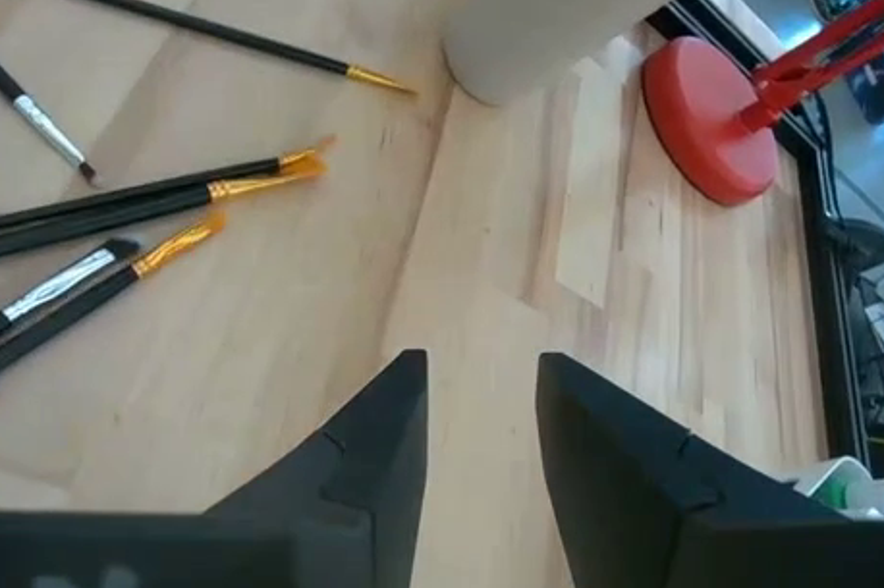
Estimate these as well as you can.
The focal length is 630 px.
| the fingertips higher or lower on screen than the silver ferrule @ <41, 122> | lower |
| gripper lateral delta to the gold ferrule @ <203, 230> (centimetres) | left: 10.1 |
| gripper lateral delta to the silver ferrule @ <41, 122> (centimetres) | left: 15.4 |
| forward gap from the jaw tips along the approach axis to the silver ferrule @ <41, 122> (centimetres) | 14.0 |
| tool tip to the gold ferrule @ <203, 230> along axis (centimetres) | 14.7 |
